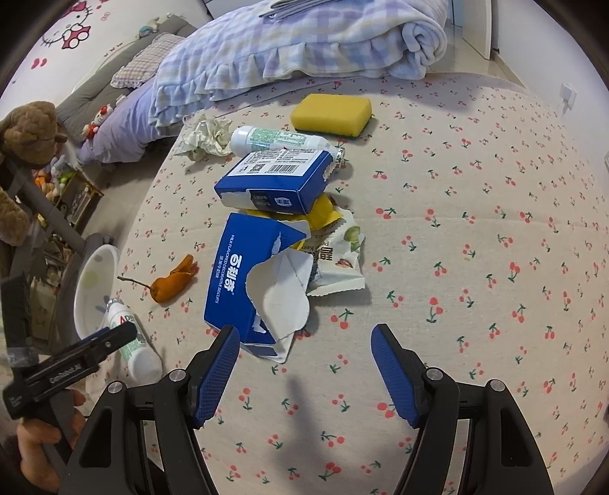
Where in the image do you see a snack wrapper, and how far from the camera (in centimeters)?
[339,263], 17.7 centimeters

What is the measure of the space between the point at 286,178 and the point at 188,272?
14.0cm

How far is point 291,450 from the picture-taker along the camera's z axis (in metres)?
0.140

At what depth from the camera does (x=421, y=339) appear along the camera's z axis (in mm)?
149

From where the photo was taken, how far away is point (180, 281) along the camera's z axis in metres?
0.213

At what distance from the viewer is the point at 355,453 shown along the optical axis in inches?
5.05

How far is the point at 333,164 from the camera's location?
0.590 feet

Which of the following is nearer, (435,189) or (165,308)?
(435,189)

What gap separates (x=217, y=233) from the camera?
23.5 centimetres

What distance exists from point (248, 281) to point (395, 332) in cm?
11.1

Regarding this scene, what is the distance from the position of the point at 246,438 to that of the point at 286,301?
122mm

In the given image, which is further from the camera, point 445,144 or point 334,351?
point 445,144

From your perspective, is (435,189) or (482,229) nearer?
(482,229)

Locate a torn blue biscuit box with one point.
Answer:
(251, 284)

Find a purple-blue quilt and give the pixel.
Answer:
[305,42]

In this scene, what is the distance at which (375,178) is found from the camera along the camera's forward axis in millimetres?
210

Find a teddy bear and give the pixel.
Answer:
[23,152]

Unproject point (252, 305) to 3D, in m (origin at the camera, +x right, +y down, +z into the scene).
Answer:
(-0.037, 0.025, 0.157)

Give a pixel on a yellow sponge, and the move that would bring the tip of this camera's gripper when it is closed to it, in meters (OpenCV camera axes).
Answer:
(331, 114), offset (0.027, -0.209, 0.093)

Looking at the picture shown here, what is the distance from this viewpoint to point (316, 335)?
0.172 meters

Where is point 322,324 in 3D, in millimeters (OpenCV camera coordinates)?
(12, 42, 174)

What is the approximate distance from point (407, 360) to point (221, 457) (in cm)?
18.6
